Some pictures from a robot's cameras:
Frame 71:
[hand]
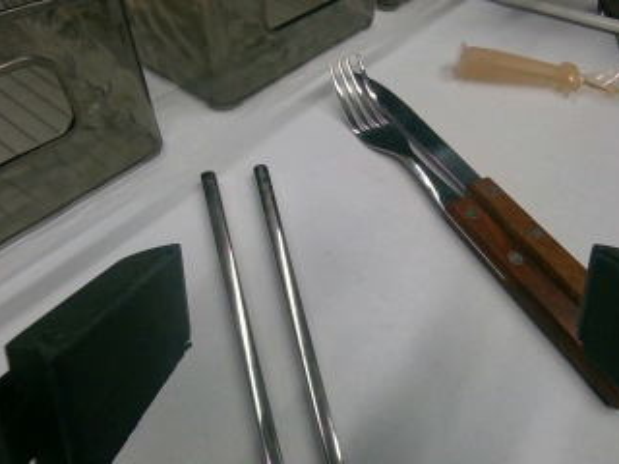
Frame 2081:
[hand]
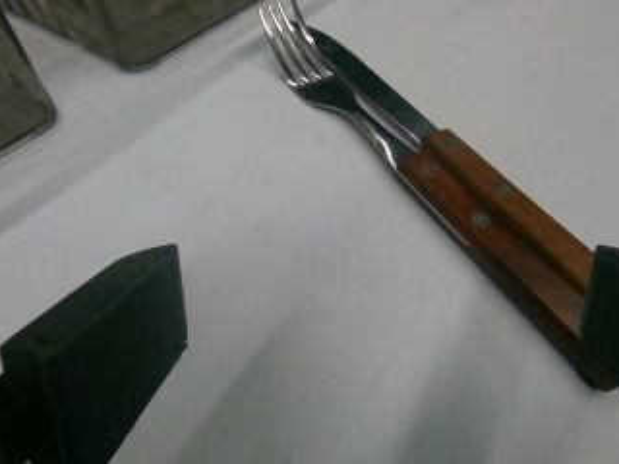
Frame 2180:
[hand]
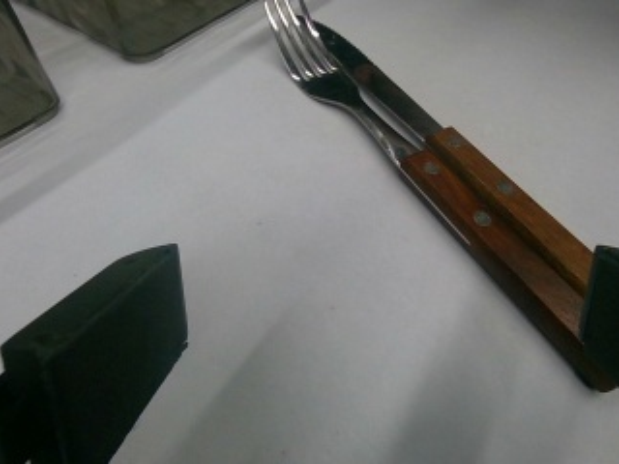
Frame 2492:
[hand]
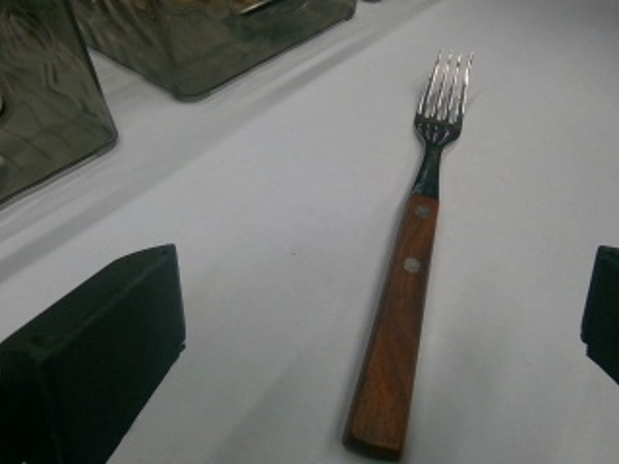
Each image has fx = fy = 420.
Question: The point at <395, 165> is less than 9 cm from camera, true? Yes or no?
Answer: no

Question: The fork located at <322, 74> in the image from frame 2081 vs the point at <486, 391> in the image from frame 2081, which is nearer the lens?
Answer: I'd say the point at <486, 391> in the image from frame 2081.

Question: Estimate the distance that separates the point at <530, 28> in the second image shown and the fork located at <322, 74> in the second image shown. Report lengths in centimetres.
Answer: Roughly 14.1 cm in a straight line.

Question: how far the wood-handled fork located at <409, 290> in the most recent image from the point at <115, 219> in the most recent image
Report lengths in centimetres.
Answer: Best guess: 11.4 cm.

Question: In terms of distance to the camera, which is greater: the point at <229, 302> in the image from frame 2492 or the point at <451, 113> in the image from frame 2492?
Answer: It would be the point at <451, 113> in the image from frame 2492.

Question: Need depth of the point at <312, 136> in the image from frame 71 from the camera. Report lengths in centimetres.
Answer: Close to 22.1 cm.

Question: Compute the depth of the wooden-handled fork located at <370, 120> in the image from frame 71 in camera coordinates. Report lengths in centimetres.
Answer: It's 22.6 cm away.

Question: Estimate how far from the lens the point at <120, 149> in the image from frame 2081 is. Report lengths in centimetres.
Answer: 16.9 cm, roughly.

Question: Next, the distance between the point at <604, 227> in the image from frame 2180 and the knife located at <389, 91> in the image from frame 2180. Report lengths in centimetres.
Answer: The distance is about 10.3 cm.

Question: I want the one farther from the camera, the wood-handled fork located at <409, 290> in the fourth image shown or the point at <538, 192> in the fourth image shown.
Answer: The point at <538, 192> in the fourth image shown is further.

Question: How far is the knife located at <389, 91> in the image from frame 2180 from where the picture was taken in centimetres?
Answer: Estimated at 18.4 cm.

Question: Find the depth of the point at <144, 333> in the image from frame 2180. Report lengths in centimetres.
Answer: Roughly 7.6 cm from the viewpoint.

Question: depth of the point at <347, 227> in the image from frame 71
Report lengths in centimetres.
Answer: Looks like 18.4 cm.

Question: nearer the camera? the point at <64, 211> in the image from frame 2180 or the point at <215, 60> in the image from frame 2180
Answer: The point at <64, 211> in the image from frame 2180.

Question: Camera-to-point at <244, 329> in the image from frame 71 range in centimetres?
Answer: I'd estimate 15.2 cm.

